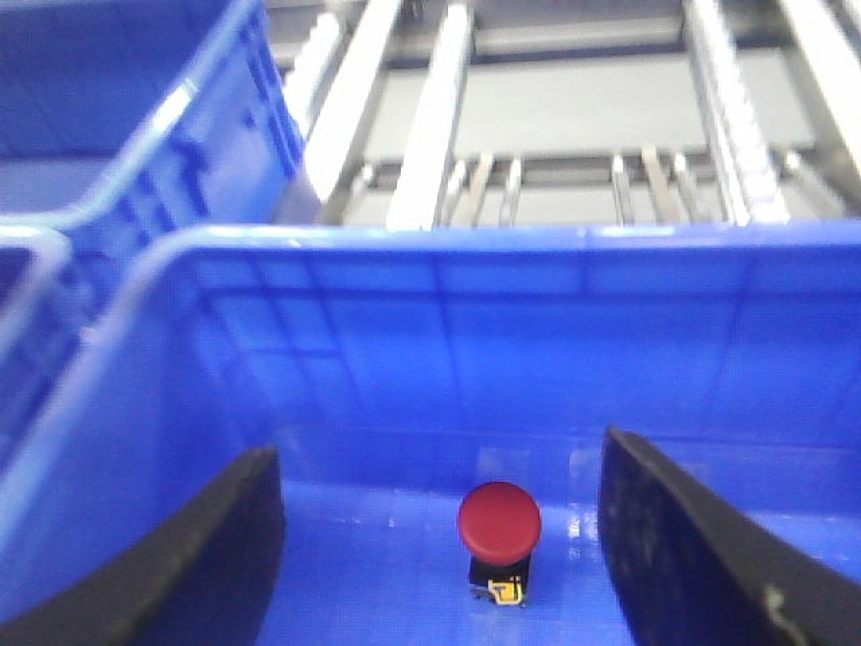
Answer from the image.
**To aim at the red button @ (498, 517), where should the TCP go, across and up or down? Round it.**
right: 0.03 metres; down: 0.12 metres

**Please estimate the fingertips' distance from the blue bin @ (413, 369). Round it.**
0.25 metres

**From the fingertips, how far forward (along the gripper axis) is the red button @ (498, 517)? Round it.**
0.15 metres

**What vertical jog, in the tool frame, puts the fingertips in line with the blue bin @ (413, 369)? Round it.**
down: 0.09 metres

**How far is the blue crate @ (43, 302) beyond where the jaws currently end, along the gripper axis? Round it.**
0.21 metres

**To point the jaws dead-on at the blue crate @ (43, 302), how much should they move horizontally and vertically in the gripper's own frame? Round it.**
left: 0.19 metres; down: 0.04 metres

